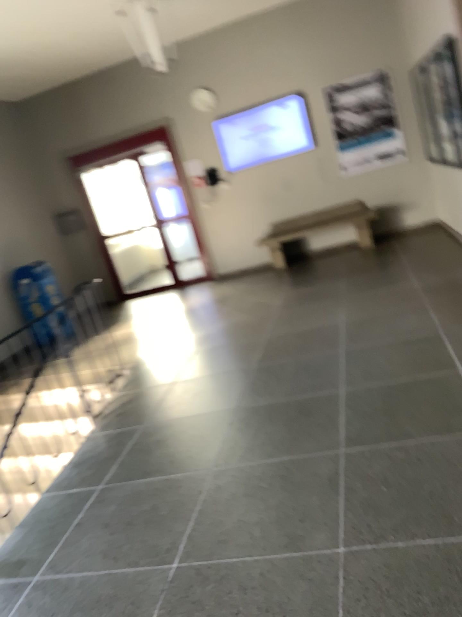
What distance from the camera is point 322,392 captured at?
3.22m

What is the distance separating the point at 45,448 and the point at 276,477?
2.86m

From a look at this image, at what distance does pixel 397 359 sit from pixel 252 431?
1.09 meters

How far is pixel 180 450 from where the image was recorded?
10.0 ft

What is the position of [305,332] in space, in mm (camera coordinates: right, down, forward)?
(620, 217, 4363)

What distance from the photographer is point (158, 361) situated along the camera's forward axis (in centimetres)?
477

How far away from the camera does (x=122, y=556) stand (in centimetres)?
228

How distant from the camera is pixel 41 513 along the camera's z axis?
2.83 meters

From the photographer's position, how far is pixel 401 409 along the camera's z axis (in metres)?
2.76

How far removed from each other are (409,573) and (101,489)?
176 cm

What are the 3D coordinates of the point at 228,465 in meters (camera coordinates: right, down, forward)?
(-0.02, 0.83, 2.73)

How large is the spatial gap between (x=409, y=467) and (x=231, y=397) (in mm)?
1519

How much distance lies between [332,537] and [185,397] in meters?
1.96

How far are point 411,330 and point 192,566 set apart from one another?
7.82 ft

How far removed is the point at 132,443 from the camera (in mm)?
3357

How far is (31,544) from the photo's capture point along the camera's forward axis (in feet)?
8.50

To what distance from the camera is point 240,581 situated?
76.5 inches

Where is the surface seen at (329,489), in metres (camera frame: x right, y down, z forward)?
(0.43, 0.80, 2.29)
